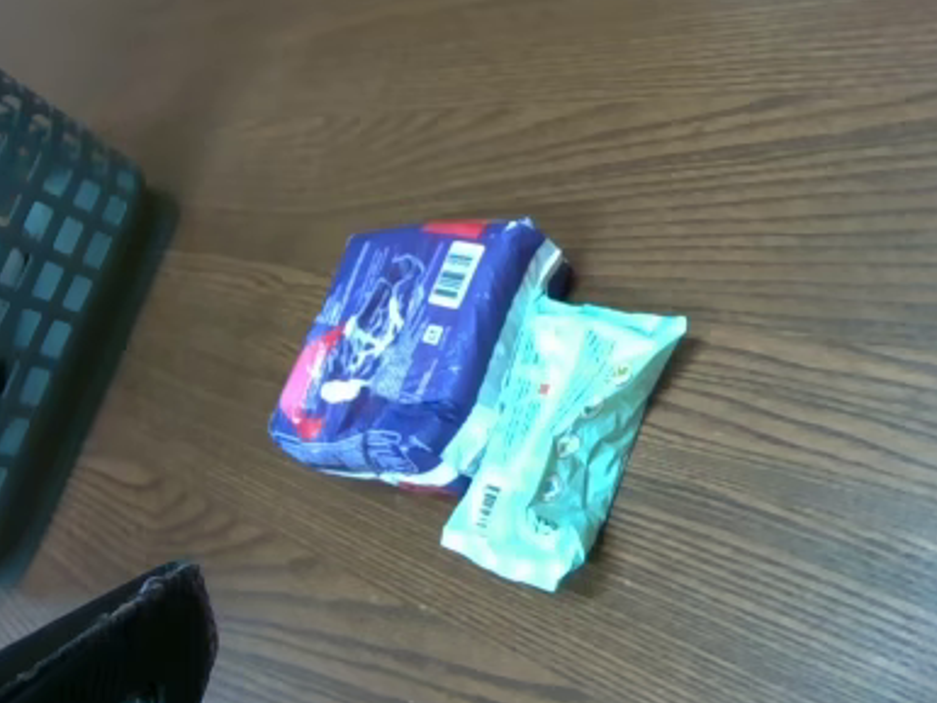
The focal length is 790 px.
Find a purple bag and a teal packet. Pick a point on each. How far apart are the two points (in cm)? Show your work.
Purple bag: at (390, 392), depth ≈ 35.8 cm
Teal packet: at (590, 356), depth ≈ 34.1 cm
Offset in the image plane ≈ 9.2 cm
Depth offset = 35.8 - 34.1 = 1.7 cm
Total distance = √(offset in the image plane² + depth offset²) = √(9.2² + 1.7²) = 9.4 cm
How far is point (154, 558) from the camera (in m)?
0.501
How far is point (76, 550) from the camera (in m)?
0.552
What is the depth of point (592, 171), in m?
0.427
